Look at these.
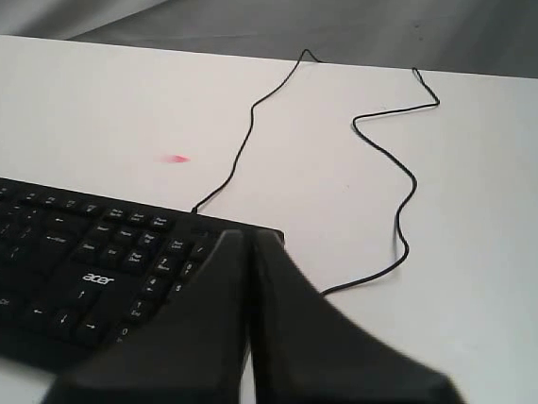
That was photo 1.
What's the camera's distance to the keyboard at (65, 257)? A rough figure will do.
33 centimetres
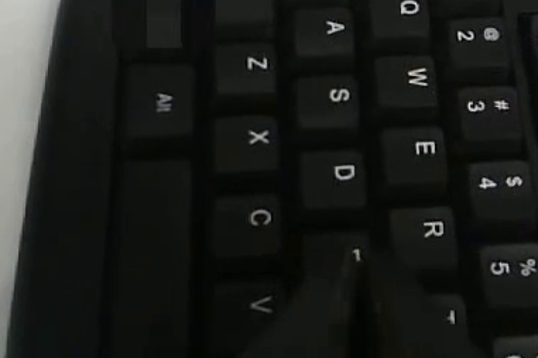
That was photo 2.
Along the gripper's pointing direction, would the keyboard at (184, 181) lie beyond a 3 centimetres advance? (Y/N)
Y
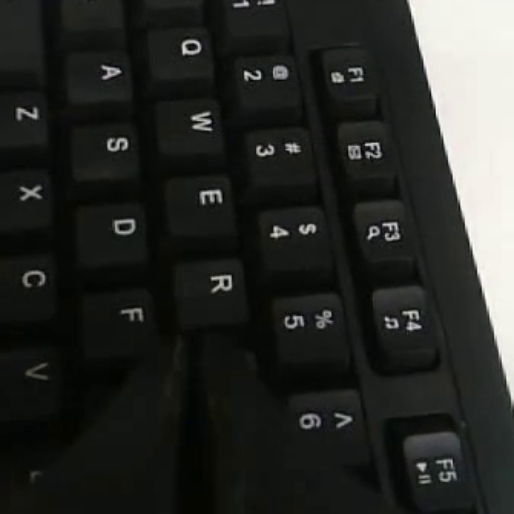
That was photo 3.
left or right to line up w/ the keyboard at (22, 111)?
left
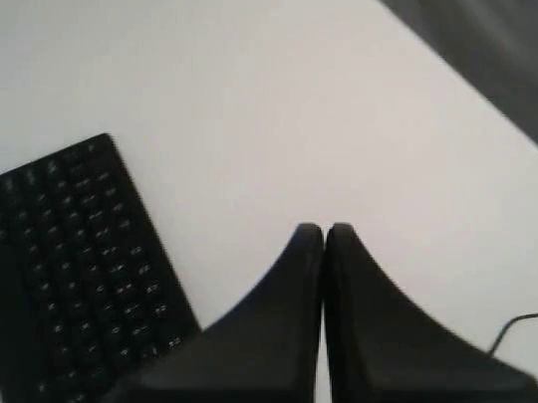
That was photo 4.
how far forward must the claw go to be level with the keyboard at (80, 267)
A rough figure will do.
25 centimetres
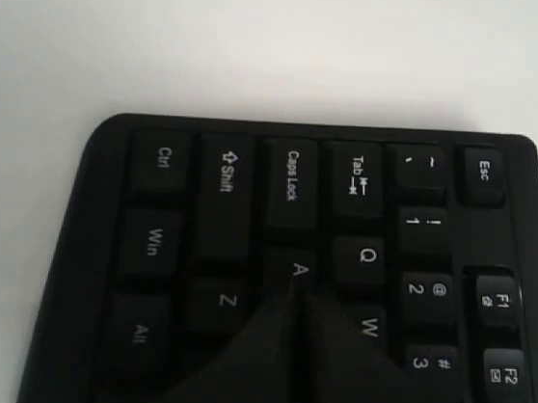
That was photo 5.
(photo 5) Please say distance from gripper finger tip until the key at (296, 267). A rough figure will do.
2 centimetres
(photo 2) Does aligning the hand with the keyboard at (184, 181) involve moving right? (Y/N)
N
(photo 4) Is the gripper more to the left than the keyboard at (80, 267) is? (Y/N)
N
